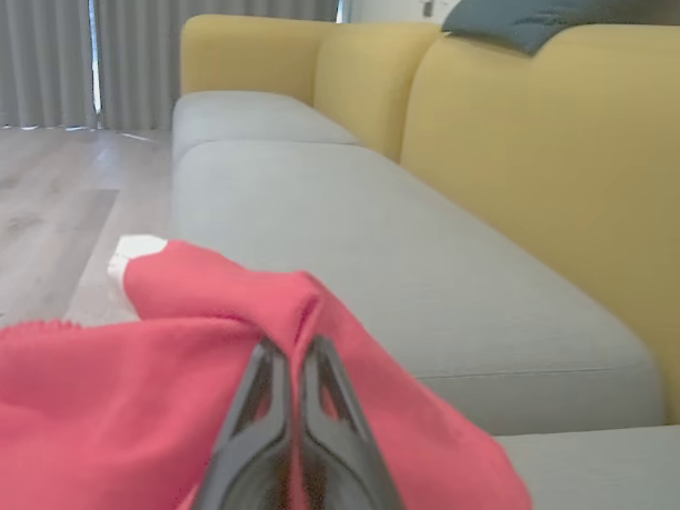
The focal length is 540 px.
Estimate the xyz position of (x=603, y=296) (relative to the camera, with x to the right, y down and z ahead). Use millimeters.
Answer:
(362, 58, 777)

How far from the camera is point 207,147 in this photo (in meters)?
1.363

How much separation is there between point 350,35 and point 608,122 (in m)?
1.501

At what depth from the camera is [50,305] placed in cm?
124.5

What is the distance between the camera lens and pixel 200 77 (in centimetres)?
256.1

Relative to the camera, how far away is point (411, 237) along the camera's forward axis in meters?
0.798

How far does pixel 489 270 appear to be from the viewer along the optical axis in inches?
28.92

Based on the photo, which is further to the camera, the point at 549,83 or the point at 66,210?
the point at 66,210

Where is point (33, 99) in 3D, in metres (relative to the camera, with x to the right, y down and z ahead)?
(-1.824, -0.933, 3.169)

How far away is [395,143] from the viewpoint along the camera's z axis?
5.305ft

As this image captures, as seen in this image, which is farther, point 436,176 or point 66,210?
point 66,210

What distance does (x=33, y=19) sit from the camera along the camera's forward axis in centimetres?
303.6

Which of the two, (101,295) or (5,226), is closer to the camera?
(101,295)

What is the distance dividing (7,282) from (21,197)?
796 mm

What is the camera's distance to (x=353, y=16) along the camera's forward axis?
3209 millimetres

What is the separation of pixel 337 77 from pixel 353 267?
5.520ft

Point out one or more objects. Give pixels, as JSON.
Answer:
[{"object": "garment", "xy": [26, 482]}]

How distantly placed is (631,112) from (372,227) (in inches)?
14.63
